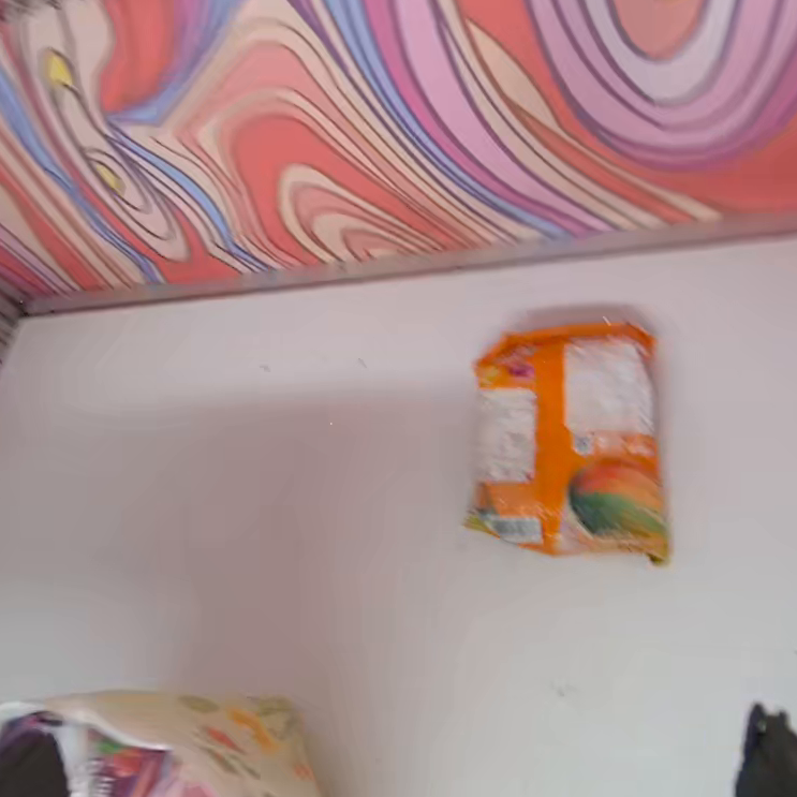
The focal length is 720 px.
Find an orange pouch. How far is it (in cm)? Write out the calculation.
Location: (571, 496)
Edge pixels: (566, 554), (579, 325)
Size in the image = √((579 - 566)² + (554 - 325)²) = 229 px
True size ≈ 14.5 cm
Depth = focal length × true size / size in the image = 720 × 14.5 / 229 = 45.6 cm
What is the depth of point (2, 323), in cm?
85.5
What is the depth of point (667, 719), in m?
0.408
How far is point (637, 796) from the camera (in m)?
0.398
